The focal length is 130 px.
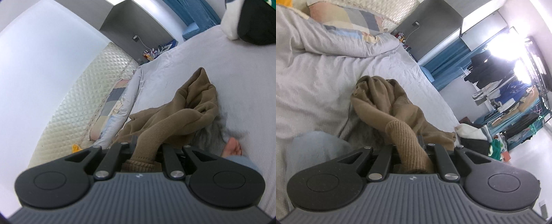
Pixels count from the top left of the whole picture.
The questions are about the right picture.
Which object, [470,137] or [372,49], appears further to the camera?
[470,137]

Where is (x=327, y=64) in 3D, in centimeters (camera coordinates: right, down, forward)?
(-32.8, -16.5, 39.4)

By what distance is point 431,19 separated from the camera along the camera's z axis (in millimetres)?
1533

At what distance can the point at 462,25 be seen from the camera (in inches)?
55.51

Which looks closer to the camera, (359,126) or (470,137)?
(359,126)

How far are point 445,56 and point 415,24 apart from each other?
1091 mm

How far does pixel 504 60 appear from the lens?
147.8 cm

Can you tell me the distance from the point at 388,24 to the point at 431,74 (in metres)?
1.620

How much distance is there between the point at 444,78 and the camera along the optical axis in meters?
2.014

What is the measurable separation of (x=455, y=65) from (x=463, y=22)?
3.794ft

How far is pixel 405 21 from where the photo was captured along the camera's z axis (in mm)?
1481

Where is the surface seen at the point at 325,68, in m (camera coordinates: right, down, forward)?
(-0.322, -0.147, 0.382)

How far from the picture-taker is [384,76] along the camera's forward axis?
72.8 cm

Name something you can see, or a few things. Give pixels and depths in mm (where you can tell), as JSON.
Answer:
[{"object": "pale grey bedspread", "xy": [319, 72], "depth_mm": 347}, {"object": "ribbed cuff", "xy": [408, 144]}]

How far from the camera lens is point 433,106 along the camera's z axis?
993 millimetres

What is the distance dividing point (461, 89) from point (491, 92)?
808 millimetres

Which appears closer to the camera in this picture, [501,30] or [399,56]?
[399,56]

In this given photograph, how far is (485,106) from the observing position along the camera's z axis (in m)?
2.681
